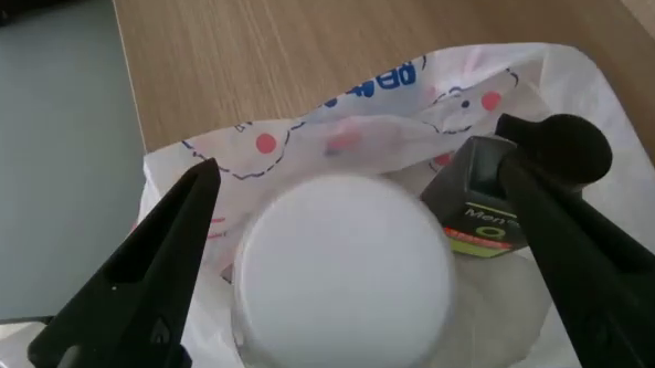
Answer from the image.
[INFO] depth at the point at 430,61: 25.1cm
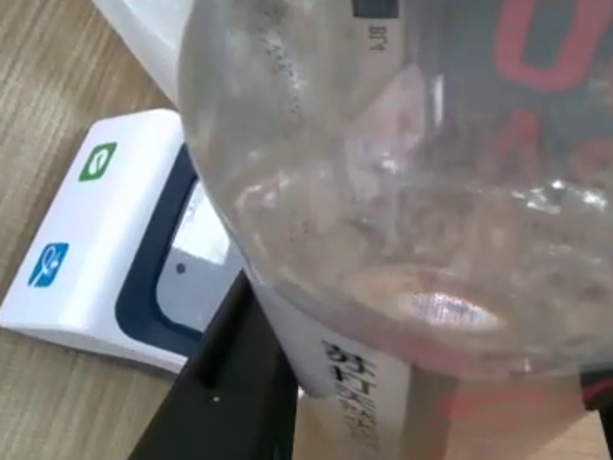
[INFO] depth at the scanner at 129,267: 20.6cm
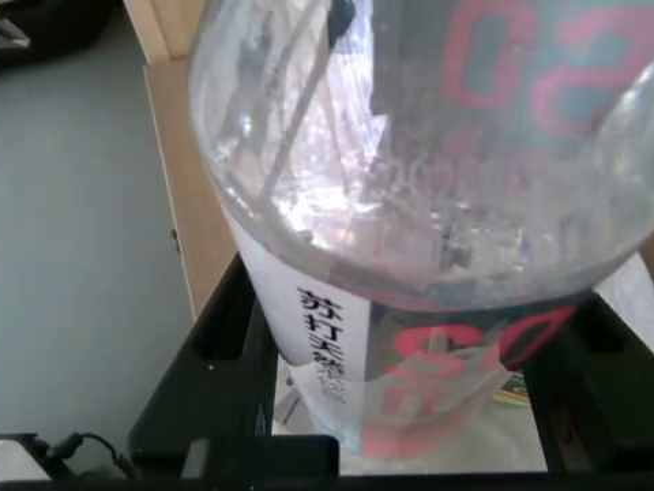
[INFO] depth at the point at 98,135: 120.7cm
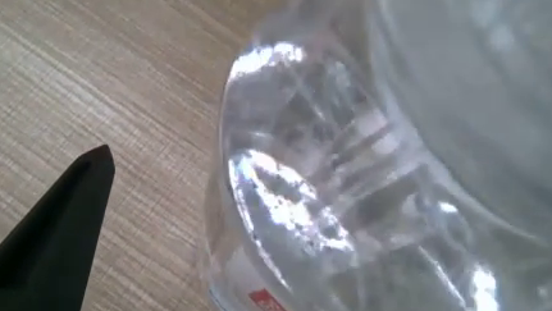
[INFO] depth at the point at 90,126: 20.6cm
